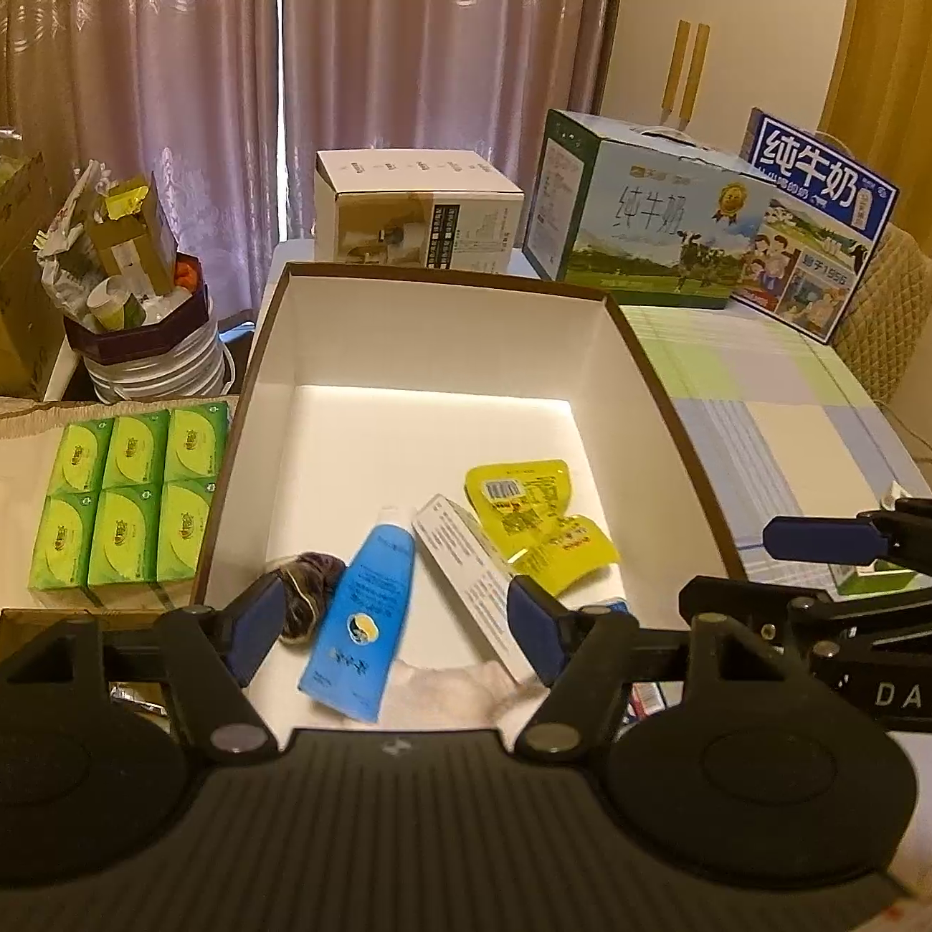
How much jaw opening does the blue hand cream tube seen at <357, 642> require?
0.041 meters
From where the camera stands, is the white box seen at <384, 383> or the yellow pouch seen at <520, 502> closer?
The yellow pouch
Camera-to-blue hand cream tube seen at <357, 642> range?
0.261 meters
